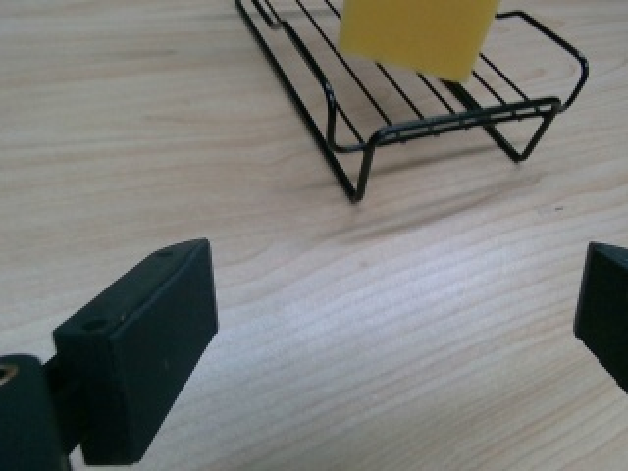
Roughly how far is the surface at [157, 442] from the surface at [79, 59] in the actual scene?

0.208 metres

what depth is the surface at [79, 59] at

0.242 metres

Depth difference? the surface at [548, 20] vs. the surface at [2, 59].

0.127 metres

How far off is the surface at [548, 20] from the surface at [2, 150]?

0.413 metres

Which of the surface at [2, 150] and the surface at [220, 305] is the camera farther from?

The surface at [2, 150]

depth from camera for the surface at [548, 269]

0.191 metres

